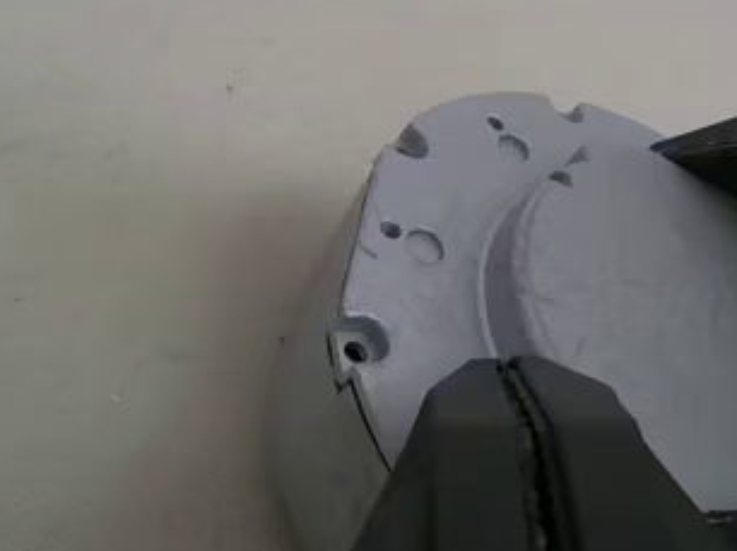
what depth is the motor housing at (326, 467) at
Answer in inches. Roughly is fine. Around 4 in.
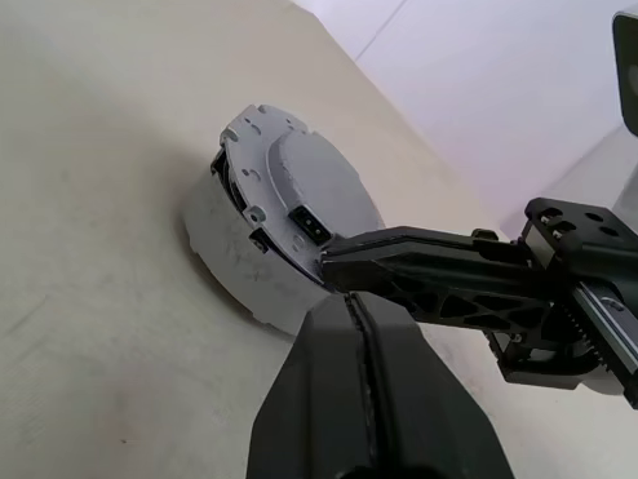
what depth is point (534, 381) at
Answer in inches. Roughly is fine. Around 7 in.
